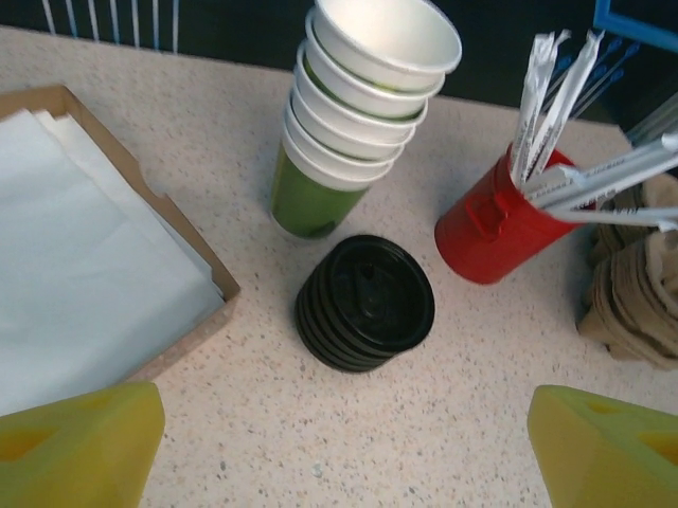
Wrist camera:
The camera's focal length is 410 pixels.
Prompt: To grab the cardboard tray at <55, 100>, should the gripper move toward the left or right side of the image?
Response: left

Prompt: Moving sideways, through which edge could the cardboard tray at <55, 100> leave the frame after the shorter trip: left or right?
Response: left

